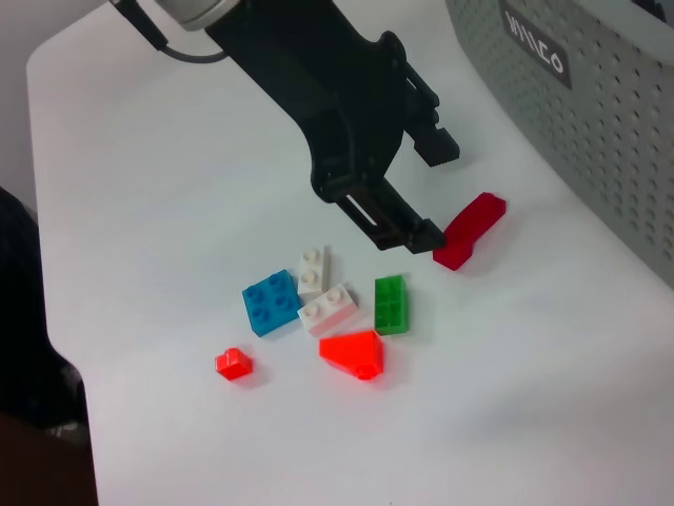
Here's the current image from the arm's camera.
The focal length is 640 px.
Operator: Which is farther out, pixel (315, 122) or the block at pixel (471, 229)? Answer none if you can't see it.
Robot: the block at pixel (471, 229)
